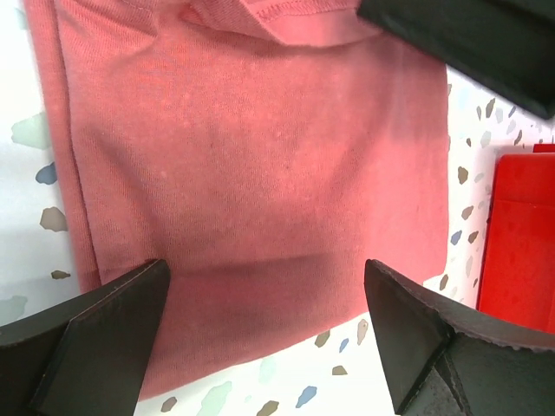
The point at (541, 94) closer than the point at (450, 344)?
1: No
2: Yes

1

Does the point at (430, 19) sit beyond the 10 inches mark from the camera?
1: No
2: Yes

1

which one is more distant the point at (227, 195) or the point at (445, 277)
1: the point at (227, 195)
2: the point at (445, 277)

2

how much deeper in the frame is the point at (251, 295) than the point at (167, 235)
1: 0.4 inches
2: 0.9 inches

2

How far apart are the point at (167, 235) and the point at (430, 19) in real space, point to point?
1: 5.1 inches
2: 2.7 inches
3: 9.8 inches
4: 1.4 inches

1

